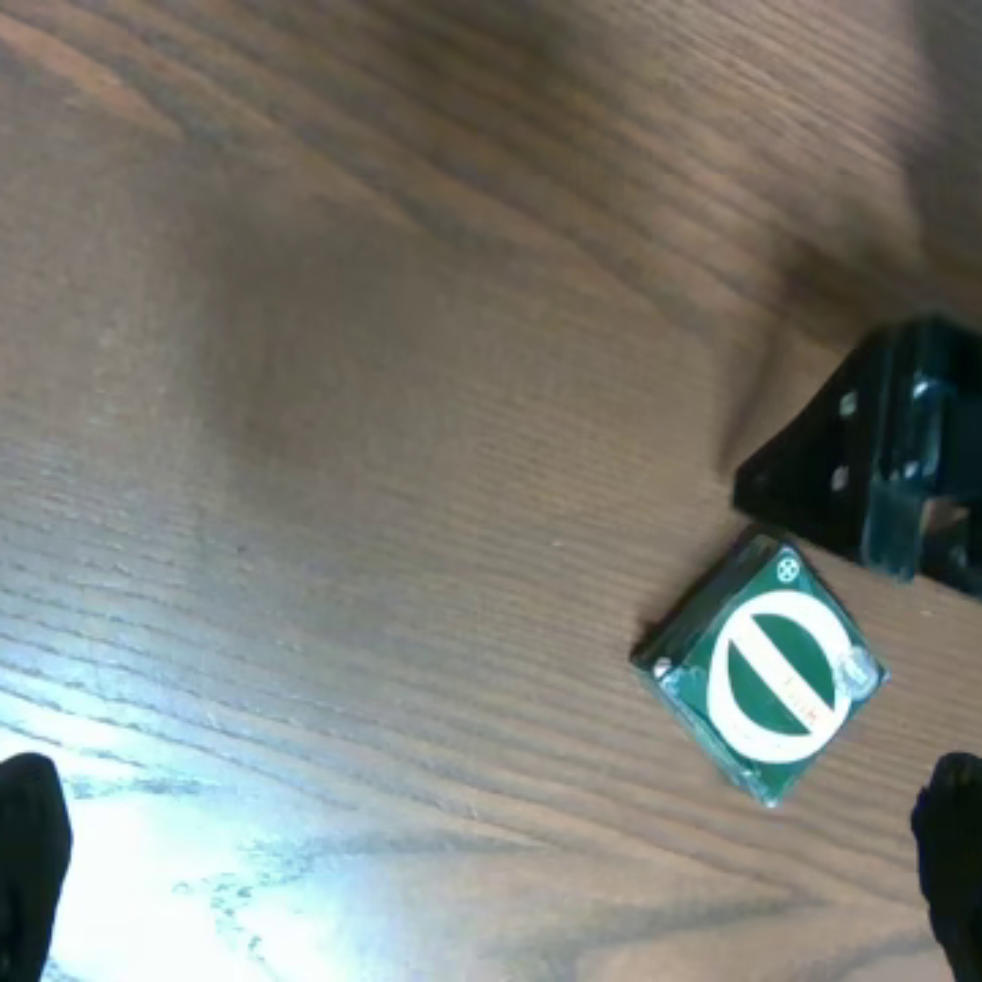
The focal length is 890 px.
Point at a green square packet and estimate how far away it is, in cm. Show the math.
Position in the image: (759, 666)
Opposite edges: (688, 593), (836, 734)
Size in pixels = √((836 - 688)² + (734 - 593)²) = 204 px
Physical size ≈ 6.7 cm
Depth = focal length · physical size / size in pixels = 890 · 6.7 / 204 = 29.2 cm
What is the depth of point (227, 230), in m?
0.26
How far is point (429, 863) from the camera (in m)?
0.28
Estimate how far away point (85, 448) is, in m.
0.25
